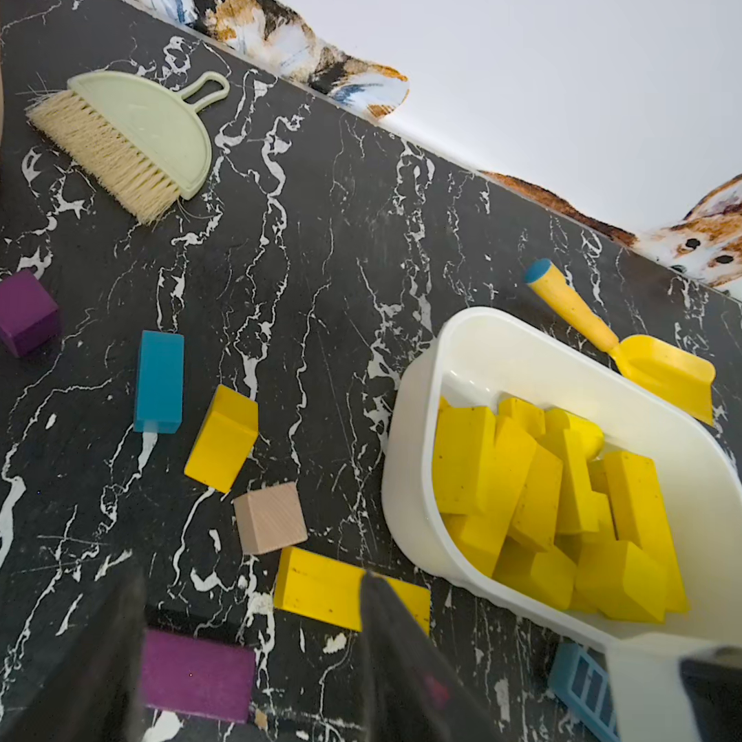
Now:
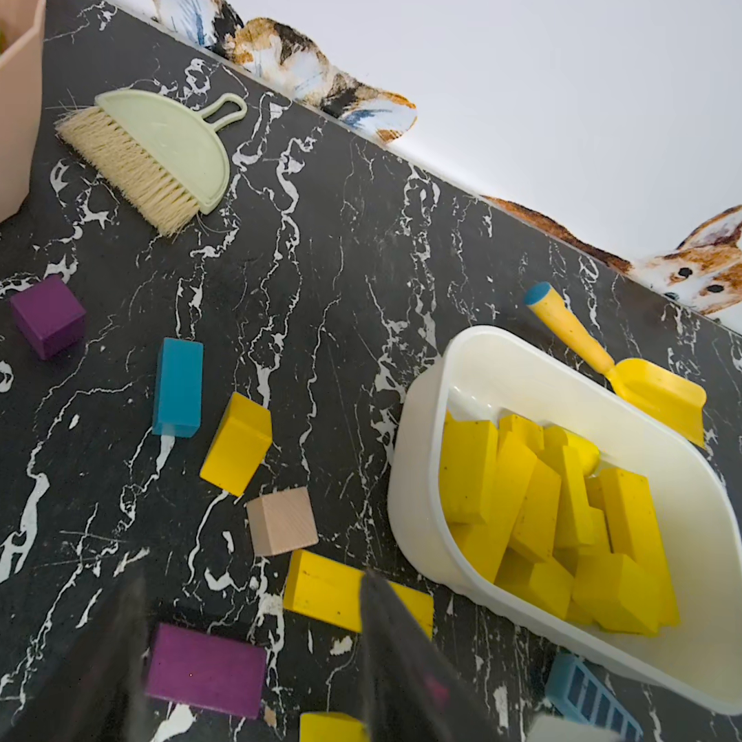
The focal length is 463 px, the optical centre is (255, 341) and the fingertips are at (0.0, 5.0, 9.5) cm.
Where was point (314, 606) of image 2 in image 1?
[306, 604]
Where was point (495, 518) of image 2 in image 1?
[492, 508]
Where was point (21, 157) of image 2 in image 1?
out of view
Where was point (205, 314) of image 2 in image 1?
[188, 305]
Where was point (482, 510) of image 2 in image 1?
[478, 500]
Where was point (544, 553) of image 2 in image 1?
[545, 541]
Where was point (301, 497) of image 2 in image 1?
[289, 492]
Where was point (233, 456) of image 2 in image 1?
[219, 451]
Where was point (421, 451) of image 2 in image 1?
[415, 441]
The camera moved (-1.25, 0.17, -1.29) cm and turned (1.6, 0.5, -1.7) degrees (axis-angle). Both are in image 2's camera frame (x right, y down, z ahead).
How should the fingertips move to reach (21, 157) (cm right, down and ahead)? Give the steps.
Same point in image 1: out of view, so can't triangulate
Estimated depth ≈ 26.5 cm
Right of the camera ≈ -13.3 cm
Down from the camera ≈ -9.8 cm
Offset = (right, down, depth) - fingertips = (-13.3, -9.8, 26.5) - (0.0, 5.0, 9.5) = (-13.3, -14.8, 17.0) cm
Between the fingers? no
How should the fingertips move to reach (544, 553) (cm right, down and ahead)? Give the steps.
Same point in image 1: (545, 541)
Lens distortion: small, but non-square pixels can throw off triangulation
Estimated depth ≈ 28.2 cm
Right of the camera ≈ 17.7 cm
Down from the camera ≈ 12.1 cm
Offset = (right, down, depth) - fingertips = (17.7, 12.1, 28.2) - (0.0, 5.0, 9.5) = (17.7, 7.1, 18.7) cm
Between the fingers? no
